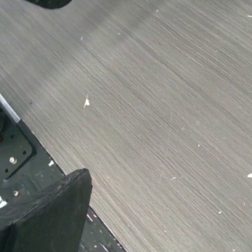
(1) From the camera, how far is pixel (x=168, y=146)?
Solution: Approximately 44.4 centimeters.
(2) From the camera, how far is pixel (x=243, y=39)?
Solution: Approximately 44.6 centimeters.
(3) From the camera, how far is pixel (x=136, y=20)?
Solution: Approximately 53.1 centimeters.
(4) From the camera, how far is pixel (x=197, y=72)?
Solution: Approximately 46.0 centimeters.
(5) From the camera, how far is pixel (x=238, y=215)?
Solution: Approximately 37.9 centimeters.
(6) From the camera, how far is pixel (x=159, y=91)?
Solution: Approximately 47.6 centimeters.
